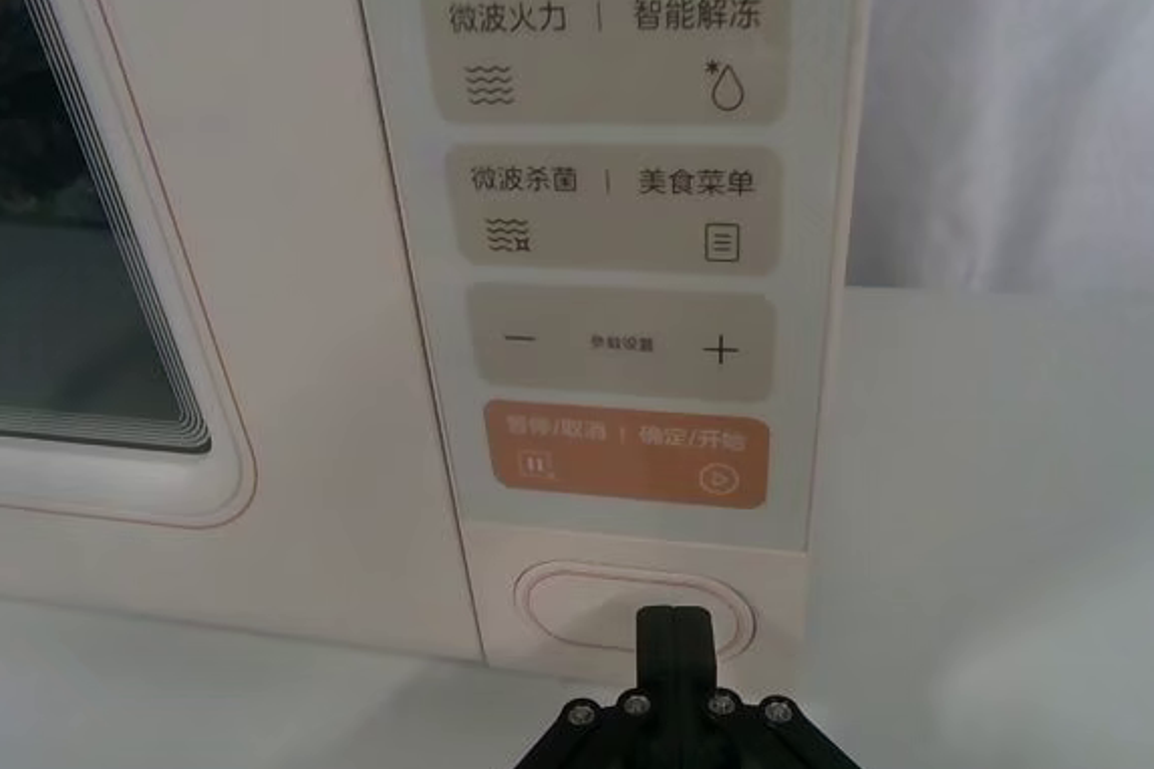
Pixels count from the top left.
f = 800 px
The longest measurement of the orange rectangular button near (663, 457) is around 58 mm.
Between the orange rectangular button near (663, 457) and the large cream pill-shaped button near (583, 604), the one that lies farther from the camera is the large cream pill-shaped button.
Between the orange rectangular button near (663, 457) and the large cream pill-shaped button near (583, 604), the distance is 51 mm.
